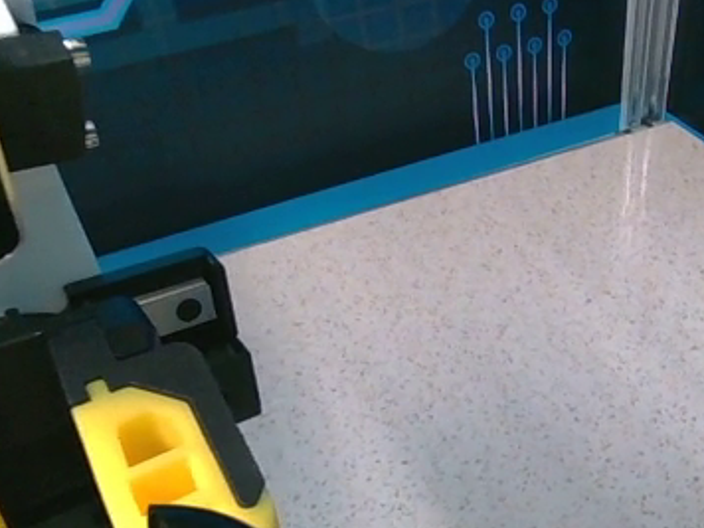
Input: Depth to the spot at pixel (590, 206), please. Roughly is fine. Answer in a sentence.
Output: Looking through the camera, the spot at pixel (590, 206) is about 73 cm away.
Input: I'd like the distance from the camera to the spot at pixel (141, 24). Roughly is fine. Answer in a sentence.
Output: The range from the camera to the spot at pixel (141, 24) is 71 cm.
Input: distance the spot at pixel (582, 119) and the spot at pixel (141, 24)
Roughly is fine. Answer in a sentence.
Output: A straight line from the spot at pixel (582, 119) to the spot at pixel (141, 24) would be 49 cm long.
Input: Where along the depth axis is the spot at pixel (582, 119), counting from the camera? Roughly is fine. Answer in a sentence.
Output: The spot at pixel (582, 119) lies at roughly 89 cm from the camera.
